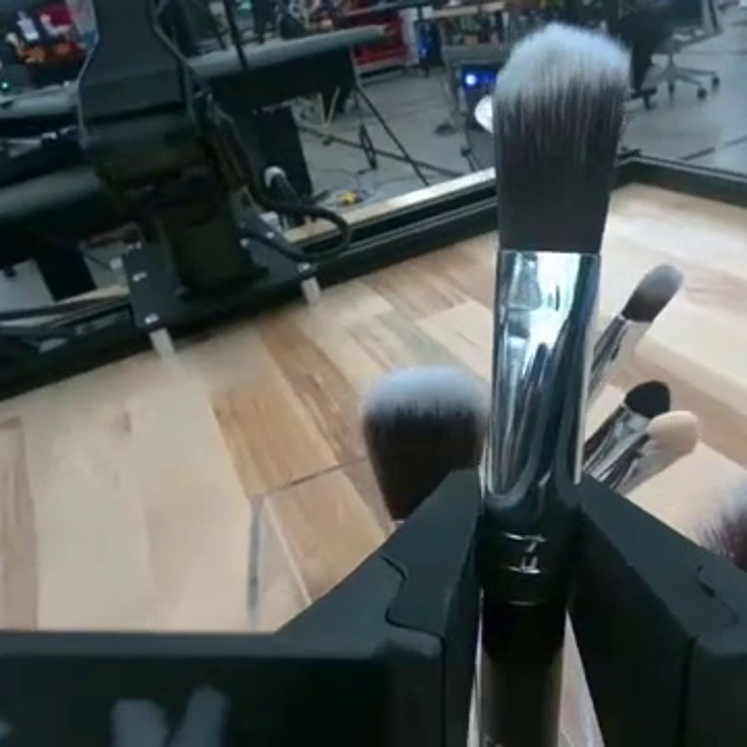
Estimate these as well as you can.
What two moves in the plane at right angles to the fingers would put the TCP in line with the thin brush @ <662, 281> (mm)? Positive means right and up.
Answer:
+26, +30
What advance is still needed to bring the fingertips level with the thin brush @ <662, 281> (mm)?
Answer:
21
